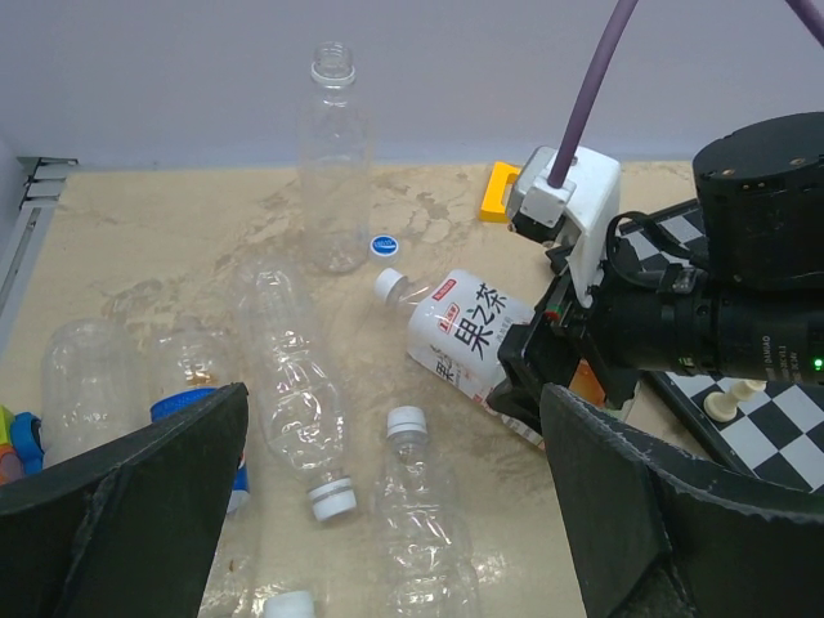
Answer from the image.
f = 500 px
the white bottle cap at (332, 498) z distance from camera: 34 cm
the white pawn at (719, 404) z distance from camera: 42 cm
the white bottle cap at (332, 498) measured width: 3 cm
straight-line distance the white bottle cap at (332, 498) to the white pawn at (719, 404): 32 cm
